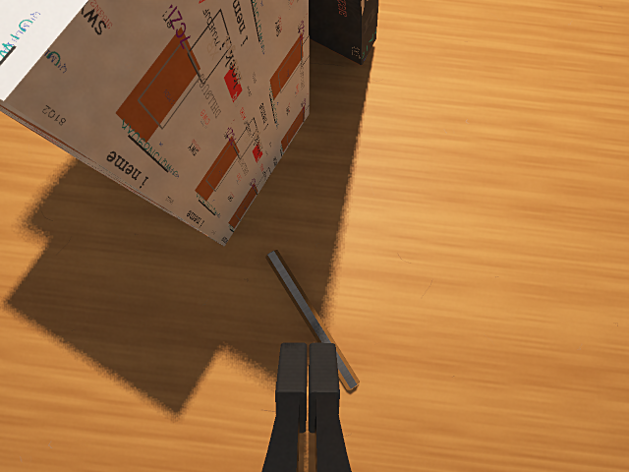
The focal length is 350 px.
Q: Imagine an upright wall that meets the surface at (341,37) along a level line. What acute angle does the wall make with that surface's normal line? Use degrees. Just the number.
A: 73
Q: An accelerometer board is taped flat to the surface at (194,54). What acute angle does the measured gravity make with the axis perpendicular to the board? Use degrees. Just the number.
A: 90
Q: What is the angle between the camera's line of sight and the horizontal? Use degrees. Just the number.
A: 79
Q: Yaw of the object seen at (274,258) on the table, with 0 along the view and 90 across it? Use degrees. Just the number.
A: 36
